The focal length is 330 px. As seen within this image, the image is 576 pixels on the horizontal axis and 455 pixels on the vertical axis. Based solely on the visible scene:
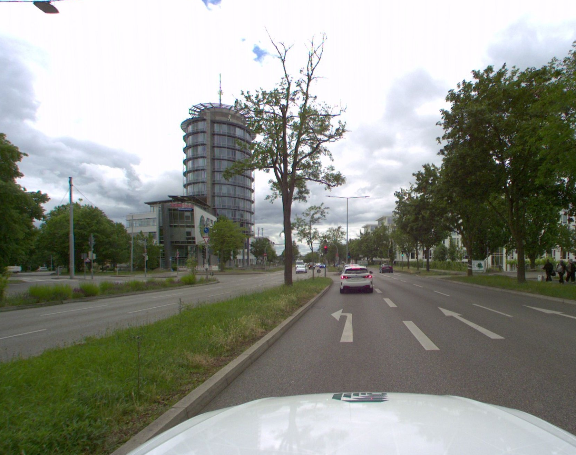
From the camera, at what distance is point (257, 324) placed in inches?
296

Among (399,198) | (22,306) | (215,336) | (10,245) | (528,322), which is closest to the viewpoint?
(215,336)

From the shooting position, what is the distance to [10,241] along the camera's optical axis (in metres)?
35.9

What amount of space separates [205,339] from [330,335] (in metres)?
2.54

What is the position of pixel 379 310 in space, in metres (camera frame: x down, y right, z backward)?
(2.63, 2.97, -10.24)

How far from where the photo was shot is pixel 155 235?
273 ft

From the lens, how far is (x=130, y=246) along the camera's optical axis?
65.0 m

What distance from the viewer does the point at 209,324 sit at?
24.6 feet

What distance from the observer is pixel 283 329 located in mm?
7541

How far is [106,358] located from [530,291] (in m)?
14.7

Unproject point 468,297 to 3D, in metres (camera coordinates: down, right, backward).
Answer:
(2.90, 7.73, -12.92)

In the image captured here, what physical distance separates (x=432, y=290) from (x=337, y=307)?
25.7 feet

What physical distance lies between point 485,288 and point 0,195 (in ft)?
124

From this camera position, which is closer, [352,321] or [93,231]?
[352,321]

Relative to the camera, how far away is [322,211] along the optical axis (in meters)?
28.5

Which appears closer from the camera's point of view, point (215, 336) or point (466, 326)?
point (215, 336)

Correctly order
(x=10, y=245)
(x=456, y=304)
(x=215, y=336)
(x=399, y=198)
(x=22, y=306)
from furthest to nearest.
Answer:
1. (x=399, y=198)
2. (x=10, y=245)
3. (x=22, y=306)
4. (x=456, y=304)
5. (x=215, y=336)

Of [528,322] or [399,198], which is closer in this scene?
[528,322]

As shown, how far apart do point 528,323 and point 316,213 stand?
811 inches

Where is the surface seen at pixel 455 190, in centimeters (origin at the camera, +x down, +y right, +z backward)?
(-202, 884, -1664)

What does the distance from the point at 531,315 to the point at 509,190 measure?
13.1 meters

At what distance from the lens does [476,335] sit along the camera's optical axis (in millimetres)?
6066

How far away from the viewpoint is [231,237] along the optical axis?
217 feet
